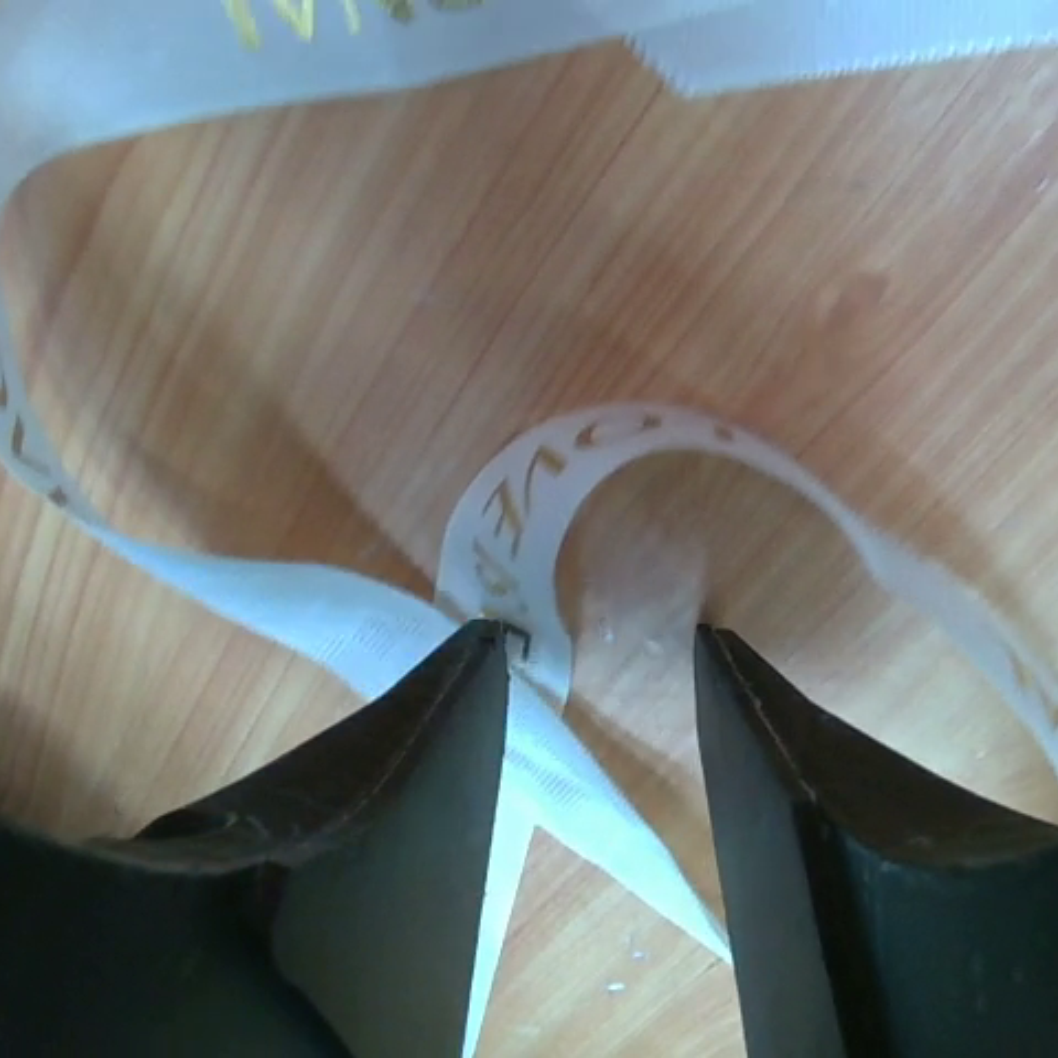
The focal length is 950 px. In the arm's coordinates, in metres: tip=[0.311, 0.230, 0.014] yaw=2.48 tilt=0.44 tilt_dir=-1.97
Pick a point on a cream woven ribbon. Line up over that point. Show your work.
Cream woven ribbon: pixel (78, 76)
Where the gripper would land: (581, 629)
Error right in the image ≈ -0.063 m
Error up in the image ≈ 0.081 m
Image right, in the arm's axes = (cos(yaw), sin(yaw)) = (cos(2.48), sin(2.48)) = (-0.789, 0.614)
Image up, in the arm's axes = (-sin(yaw), cos(yaw)) = (-0.614, -0.789)
Move = error right * image right + error up * image up = -0.063 * (-0.789, 0.614) + 0.081 * (-0.614, -0.789) = (0.000, -0.103) m
Goal = tip + move = (0.311, 0.230) + (0.000, -0.103) = (0.311, 0.127) m
Length of the move = sqrt(0.000^2 + (-0.103)^2) = 0.103 m
Already lined up (within 0.02 m)? 0.103 >= 0.02, so no
